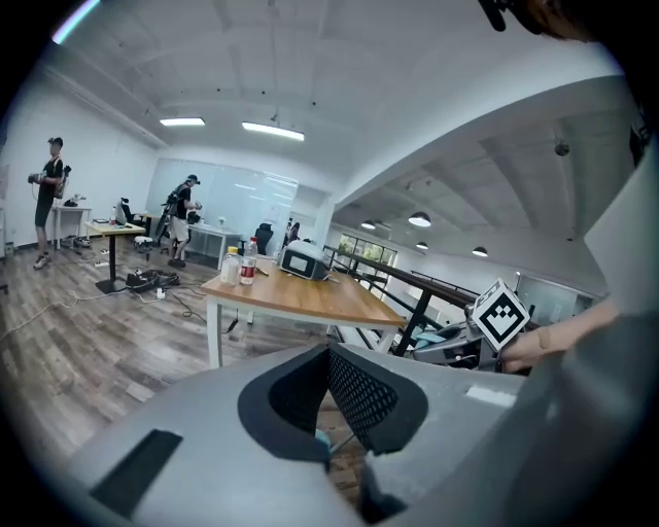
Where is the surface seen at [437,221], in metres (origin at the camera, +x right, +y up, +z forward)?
(4.610, 1.870, 5.787)

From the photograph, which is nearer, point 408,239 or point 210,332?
point 210,332

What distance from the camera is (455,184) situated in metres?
3.155

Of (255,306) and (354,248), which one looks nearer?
(255,306)

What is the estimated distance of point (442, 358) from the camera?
0.194m

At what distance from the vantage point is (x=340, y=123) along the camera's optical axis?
2.628 meters

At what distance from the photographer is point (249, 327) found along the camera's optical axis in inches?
59.07

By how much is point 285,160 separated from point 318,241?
2.375 m

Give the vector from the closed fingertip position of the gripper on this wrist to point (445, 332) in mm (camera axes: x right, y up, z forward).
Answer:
(216, -78, 137)

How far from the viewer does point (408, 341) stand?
3.295 ft

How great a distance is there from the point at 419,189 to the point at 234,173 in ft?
17.378

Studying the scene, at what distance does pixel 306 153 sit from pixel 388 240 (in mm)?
4918

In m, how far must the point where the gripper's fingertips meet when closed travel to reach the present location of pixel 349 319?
0.630

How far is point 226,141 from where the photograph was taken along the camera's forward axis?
3.062 metres

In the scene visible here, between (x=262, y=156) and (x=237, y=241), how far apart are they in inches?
90.17

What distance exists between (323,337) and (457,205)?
5.456 metres

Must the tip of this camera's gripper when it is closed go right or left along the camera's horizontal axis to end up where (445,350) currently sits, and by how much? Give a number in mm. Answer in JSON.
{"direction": "right", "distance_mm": 174}

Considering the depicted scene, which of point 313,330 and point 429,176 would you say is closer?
point 313,330

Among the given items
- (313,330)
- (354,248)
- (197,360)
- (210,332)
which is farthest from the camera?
(354,248)

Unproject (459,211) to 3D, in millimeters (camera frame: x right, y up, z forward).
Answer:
(4423, 1833, 4236)

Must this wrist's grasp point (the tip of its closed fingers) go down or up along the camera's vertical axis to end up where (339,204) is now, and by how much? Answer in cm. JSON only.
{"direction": "up", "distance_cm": 165.0}

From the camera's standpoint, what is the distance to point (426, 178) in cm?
341.0

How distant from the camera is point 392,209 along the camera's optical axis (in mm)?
6044

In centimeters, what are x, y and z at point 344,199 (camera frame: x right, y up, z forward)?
(34.2, 153.5, 343.1)

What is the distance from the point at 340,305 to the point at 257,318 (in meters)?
1.374

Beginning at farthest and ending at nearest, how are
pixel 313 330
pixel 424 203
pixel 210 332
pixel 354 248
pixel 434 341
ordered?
1. pixel 354 248
2. pixel 424 203
3. pixel 313 330
4. pixel 210 332
5. pixel 434 341

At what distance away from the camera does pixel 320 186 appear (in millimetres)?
3814
